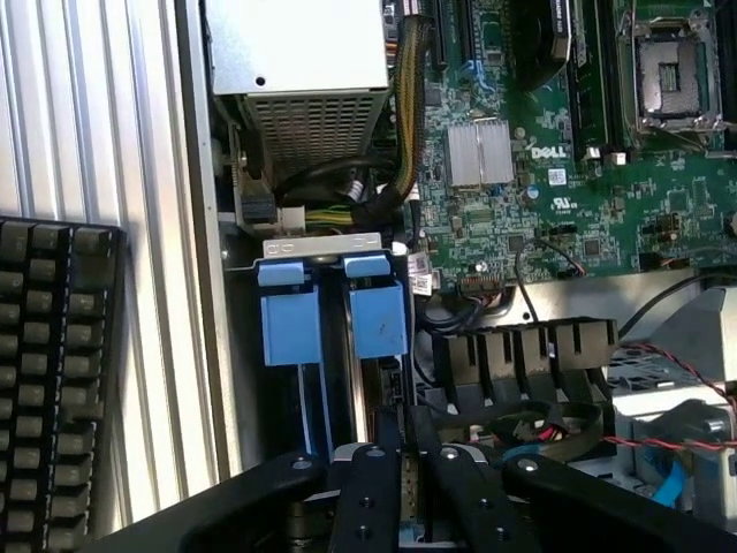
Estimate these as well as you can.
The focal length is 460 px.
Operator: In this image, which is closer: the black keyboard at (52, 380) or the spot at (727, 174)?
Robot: The black keyboard at (52, 380).
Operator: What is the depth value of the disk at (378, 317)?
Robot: 6.9 inches.
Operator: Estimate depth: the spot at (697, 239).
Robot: 13.5 inches.
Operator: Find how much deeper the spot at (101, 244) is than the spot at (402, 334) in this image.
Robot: 4.3 inches.
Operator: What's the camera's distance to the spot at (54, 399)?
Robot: 11.1 inches.
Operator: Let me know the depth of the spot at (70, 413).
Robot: 11.2 inches.
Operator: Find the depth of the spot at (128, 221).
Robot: 12.5 inches.
